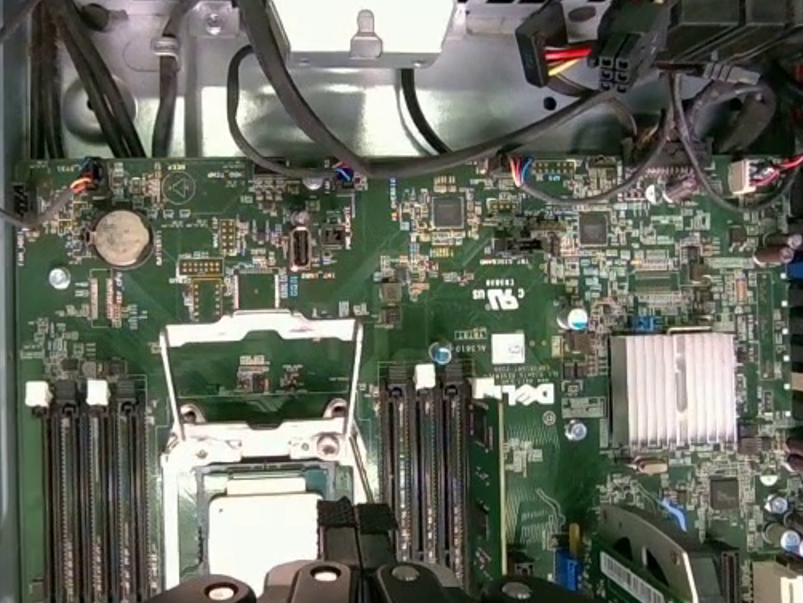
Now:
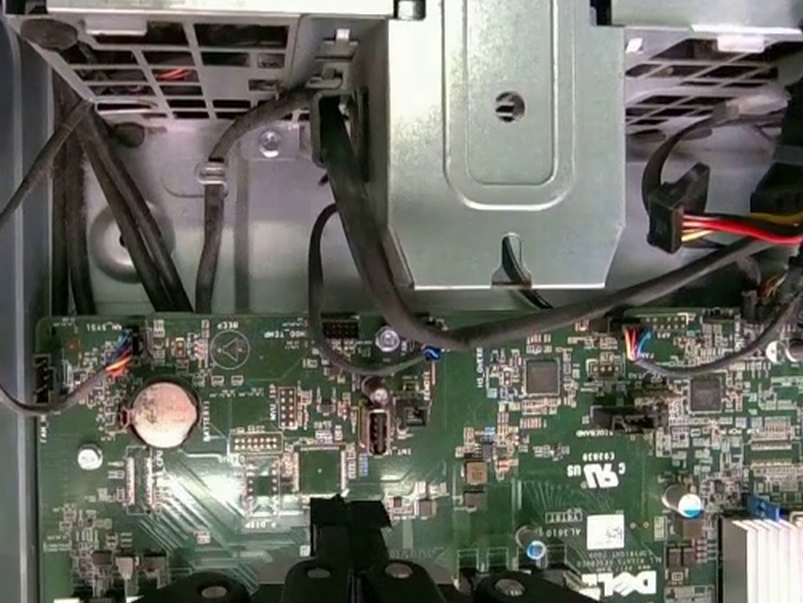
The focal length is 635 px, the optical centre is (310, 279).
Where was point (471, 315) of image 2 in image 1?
[382, 157]
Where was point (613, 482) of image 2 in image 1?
[513, 305]
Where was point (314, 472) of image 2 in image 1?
[251, 292]
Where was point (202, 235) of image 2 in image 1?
[157, 101]
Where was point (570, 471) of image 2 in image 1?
[475, 294]
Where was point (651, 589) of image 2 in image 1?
[550, 399]
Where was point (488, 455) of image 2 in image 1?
[403, 279]
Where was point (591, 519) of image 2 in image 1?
[494, 337]
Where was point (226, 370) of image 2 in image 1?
[175, 205]
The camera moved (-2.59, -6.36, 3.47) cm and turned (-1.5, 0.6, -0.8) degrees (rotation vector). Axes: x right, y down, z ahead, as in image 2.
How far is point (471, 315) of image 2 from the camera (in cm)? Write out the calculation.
In image 1: (382, 157)
Lens distortion: small
Corrected for the turn = (382, 157) rotated by (1.5, -0.6, 0.8) degrees = (377, 141)
Parallax in y = 141 - 315 = -174 px
Pixels from centre = 141 - 279 = -138 px
Depth = (focal length * move down - pixels from centre * move ahead) / parallax = (635 * (-6.36) - (-138) * 3.47) / (-174) = (-4038.6 - (-478.86)) / (-174) = -3559.74 / (-174) = 20.5 cm
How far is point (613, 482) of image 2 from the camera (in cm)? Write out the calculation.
In image 1: (513, 305)
Lens distortion: small
Corrected for the turn = (513, 305) rotated by (1.5, -0.6, 0.8) degrees = (505, 291)
Parallax in y = 291 - 482 = -191 px
Pixels from centre = 291 - 279 = 12 px
Depth = (focal length * move down - pixels from centre * move ahead) / parallax = (635 * (-6.36) - 12 * 3.47) / (-191) = (-4038.6 - 41.64) / (-191) = -4080.24 / (-191) = 21.4 cm
